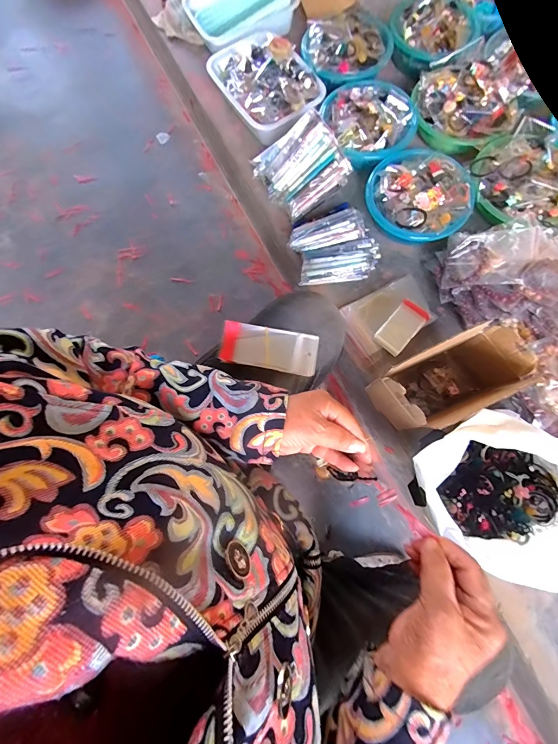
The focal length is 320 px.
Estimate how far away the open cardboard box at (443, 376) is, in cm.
58.4
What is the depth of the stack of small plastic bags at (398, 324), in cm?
69.4
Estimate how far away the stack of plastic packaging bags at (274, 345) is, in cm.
41.5
